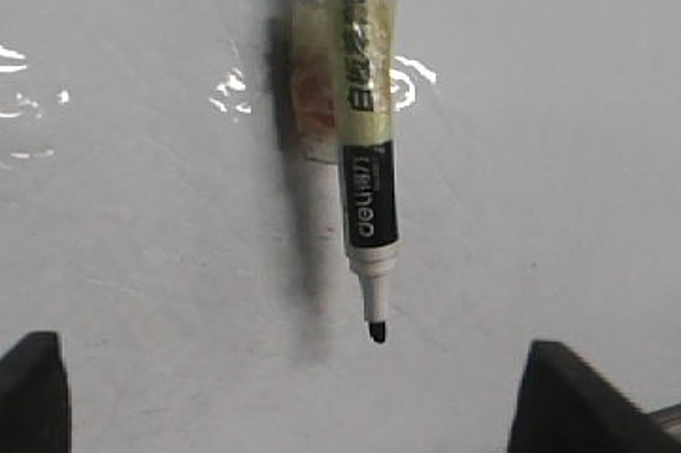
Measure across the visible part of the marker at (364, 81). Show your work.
Physical size: about 1.4 cm
Edges: (334, 84), (388, 79)
Size in pixels = sqrt((388 - 334)^2 + (84 - 79)^2) = 54 px
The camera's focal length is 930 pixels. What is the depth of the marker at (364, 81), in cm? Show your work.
Distance = focal length * physical size / size in pixels = 930 * 1.4 / 54 = 24.1 cm
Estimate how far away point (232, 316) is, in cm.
25.5
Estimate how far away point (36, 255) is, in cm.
21.8
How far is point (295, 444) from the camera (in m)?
0.28
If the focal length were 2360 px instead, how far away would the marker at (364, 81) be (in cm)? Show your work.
Distance = focal length * physical size / size in pixels = 2360 * 1.4 / 54 = 61.2 cm
